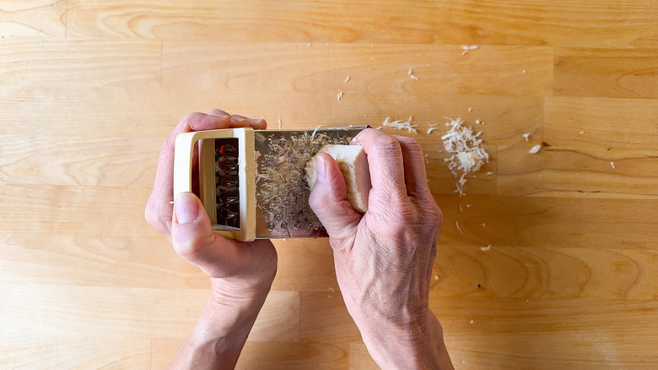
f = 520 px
distance from the grater seen at (255, 178) to the grater handle seen at (242, 169) is roughly 15 mm
Given the grater handle and point (57, 29), the farther one from the lens is point (57, 29).
Relative to the camera, the grater seen at (255, 178) sits at a depth of 499 mm.
